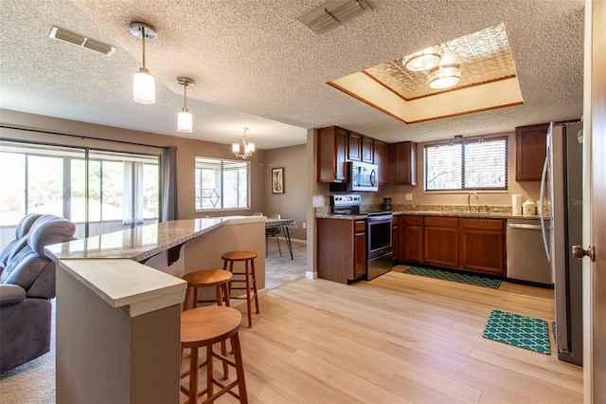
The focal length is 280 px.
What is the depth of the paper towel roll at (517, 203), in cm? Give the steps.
Endpoints: (516, 194), (517, 216)
Actual size ~ 31.9 cm
Apparent size = sqrt((517 - 516)**2 + (216 - 194)**2) = 22 px
Distance = focal length * actual size / apparent size = 280 * 31.9 / 22 = 406.0 cm
